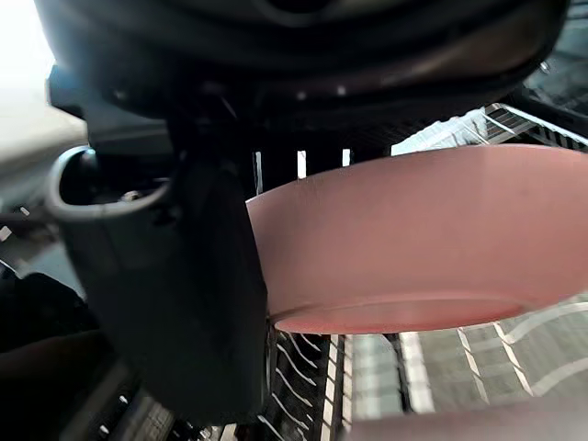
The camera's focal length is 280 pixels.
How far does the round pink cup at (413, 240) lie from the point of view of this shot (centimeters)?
8.1 centimetres
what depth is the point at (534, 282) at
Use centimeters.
8.4 centimetres
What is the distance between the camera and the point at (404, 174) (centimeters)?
8.3 centimetres
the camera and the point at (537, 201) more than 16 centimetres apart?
no
